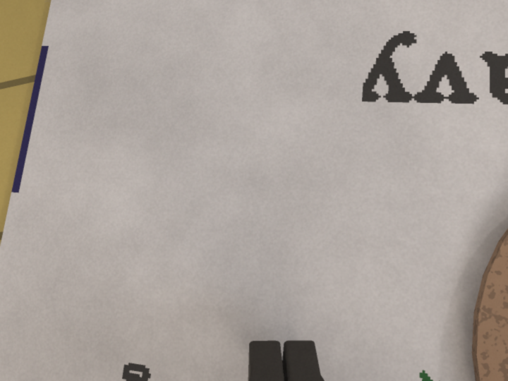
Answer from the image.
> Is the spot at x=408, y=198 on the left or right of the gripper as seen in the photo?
right
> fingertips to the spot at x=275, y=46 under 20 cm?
Yes.
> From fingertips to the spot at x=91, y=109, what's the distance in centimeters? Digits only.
9.0
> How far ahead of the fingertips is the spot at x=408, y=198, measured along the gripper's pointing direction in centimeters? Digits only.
2.7
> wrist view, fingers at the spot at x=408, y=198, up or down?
up
